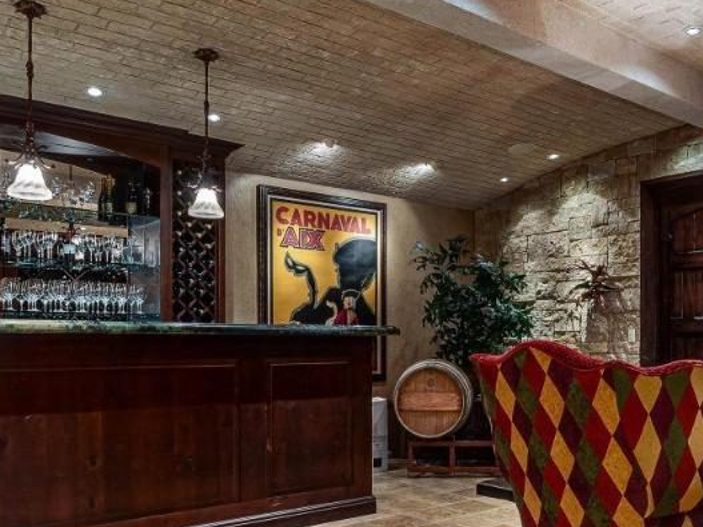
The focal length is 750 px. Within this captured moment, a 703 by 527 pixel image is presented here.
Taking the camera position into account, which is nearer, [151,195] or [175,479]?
[175,479]

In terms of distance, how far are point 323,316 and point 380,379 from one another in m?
0.84

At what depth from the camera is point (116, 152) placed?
6029 millimetres

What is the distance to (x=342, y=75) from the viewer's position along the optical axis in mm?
5303

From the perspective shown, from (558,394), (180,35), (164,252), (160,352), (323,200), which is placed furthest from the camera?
(323,200)

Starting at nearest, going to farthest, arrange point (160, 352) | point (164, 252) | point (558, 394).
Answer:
point (558, 394) → point (160, 352) → point (164, 252)

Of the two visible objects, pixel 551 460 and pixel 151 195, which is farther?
pixel 151 195

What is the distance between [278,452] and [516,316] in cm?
307

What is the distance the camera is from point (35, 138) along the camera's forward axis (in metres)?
5.71

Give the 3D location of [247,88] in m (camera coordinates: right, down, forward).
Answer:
(-0.65, -1.15, 5.48)

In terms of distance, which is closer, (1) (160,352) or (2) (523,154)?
(1) (160,352)

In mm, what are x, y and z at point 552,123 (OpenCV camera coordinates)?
(1655, -1128, 6058)

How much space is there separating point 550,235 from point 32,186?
4.47m

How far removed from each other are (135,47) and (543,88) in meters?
2.69

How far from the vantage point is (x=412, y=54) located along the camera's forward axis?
5.00 meters

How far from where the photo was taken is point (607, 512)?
2.08 metres

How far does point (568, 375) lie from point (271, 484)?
264cm

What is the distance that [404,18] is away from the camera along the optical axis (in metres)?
4.54

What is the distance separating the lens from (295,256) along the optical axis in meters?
7.13

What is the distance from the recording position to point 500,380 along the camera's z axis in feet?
7.59

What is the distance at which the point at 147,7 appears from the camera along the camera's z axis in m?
4.45

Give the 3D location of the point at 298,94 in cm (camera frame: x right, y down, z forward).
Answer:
(-32, -116, 557)

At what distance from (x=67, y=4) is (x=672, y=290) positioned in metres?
4.73
